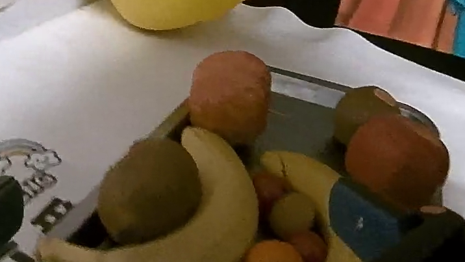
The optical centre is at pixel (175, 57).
What are the camera-frame x, y, z coordinates of the kiwi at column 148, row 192, in cm? The axes are x right, y down, z forward.
(-1.3, 6.3, 22.7)
